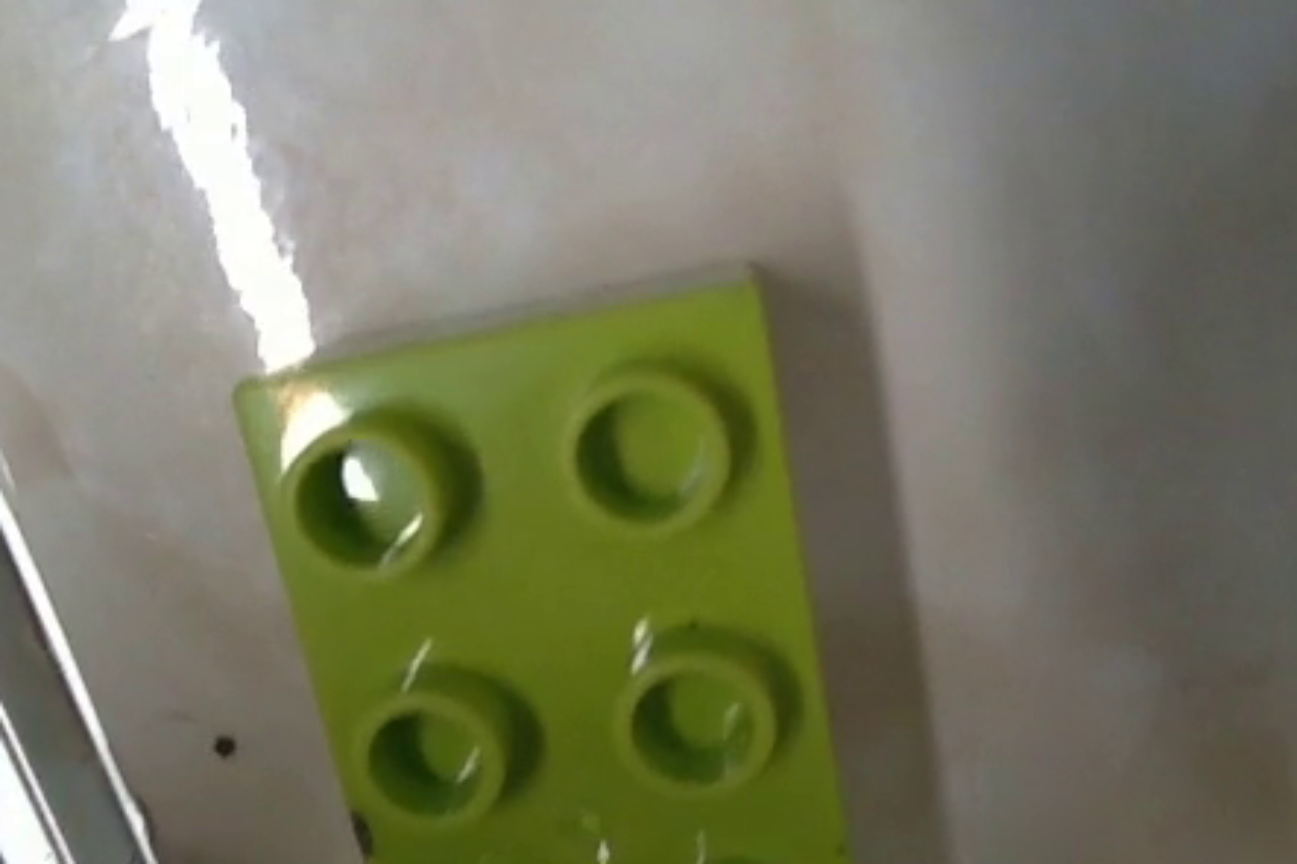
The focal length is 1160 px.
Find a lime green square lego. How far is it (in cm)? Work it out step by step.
Pixel: (537, 537)
Edge pixels: (362, 831), (826, 730)
Apparent size = √((826 - 362)² + (831 - 730)²) = 475 px
True size ≈ 3.0 cm
Depth = focal length · true size / apparent size = 1160 · 3.0 / 475 = 7.3 cm
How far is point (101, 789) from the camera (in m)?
0.102
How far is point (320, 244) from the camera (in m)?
0.084
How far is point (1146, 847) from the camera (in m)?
0.090
